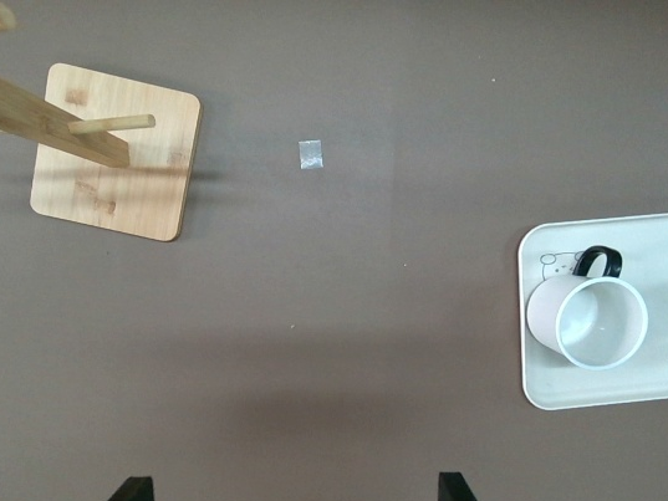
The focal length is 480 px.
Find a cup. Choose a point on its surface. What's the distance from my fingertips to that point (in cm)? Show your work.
Where the fingertips would meet: at (299, 486), depth ≈ 16.4 cm
Cup: at (592, 320), depth ≈ 56.6 cm
Ahead = object depth - fingertip depth = 56.6 - 16.4 = 40.2 cm
Right of the fingertips ≈ 32.1 cm
Down from the fingertips ≈ -4.3 cm
Total distance = sqrt(ahead^2 + right^2 + down^2) = sqrt(40.2^2 + 32.1^2 + (-4.3)^2) = 51.6 cm
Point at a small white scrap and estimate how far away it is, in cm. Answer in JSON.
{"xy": [310, 152], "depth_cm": 53.1}
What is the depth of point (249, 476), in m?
0.57
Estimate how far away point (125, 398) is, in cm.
55.8
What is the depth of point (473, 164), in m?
0.54
